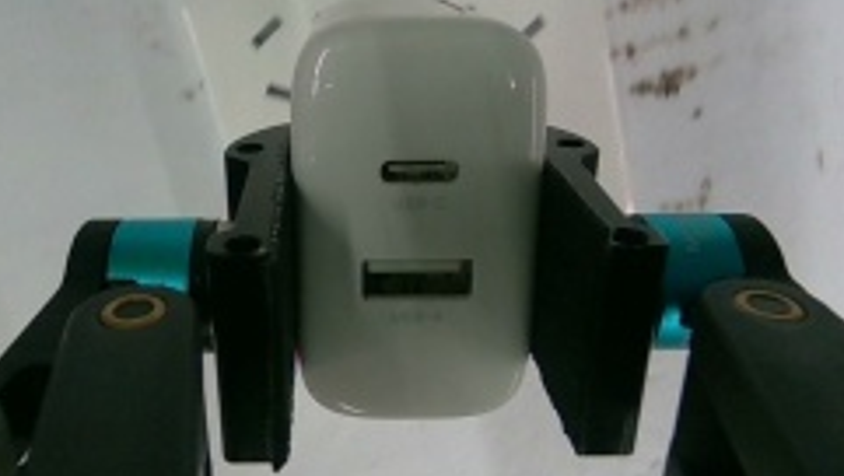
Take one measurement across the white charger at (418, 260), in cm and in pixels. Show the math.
True size ≈ 5.5 cm
Endpoints: (418, 12), (418, 418)
Size in pixels = 418 - 12 = 406 px
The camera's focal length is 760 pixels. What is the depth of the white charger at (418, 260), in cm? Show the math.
Depth = focal length × true size / size in pixels = 760 × 5.5 / 406 = 10.3 cm
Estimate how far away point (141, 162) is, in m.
0.201
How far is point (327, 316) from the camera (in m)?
0.101
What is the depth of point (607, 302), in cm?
8.2
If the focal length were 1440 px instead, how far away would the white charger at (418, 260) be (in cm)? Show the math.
Depth = focal length × true size / size in pixels = 1440 × 5.5 / 406 = 19.5 cm
